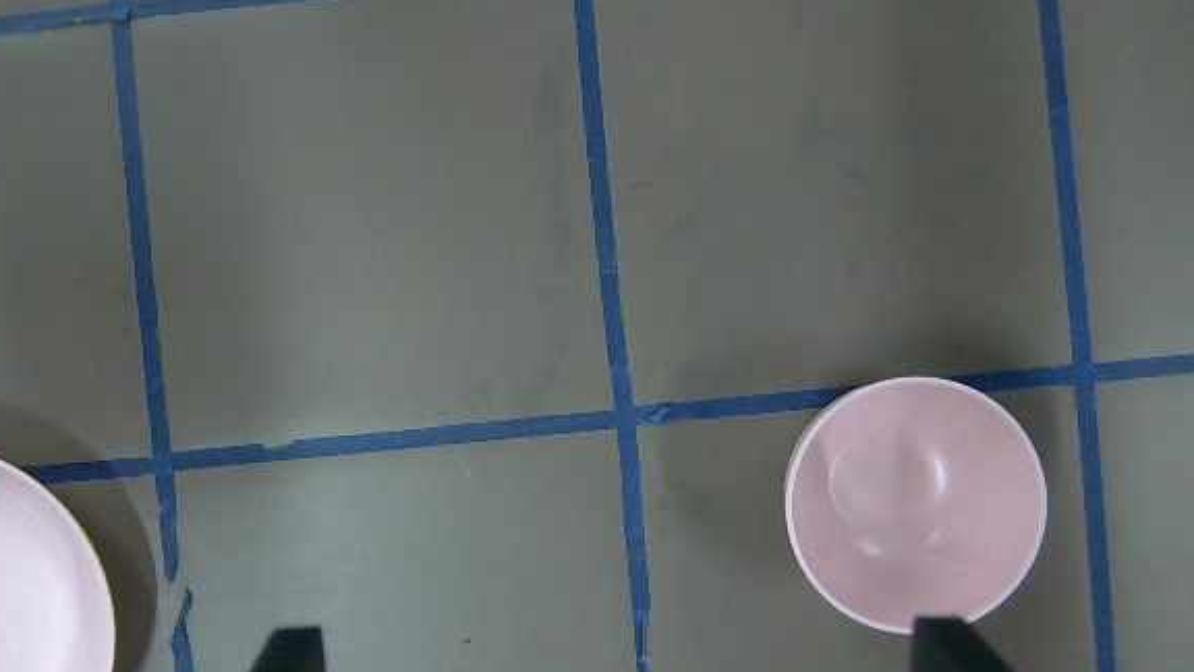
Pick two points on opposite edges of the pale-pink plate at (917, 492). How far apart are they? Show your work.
Actual span ≈ 11.9 cm
Edges: (789, 526), (1044, 478)
Apparent span = √((1044 - 789)² + (526 - 478)²) = 259 px
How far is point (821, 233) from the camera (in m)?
0.492
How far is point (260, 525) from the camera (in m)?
0.501
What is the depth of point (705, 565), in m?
0.496
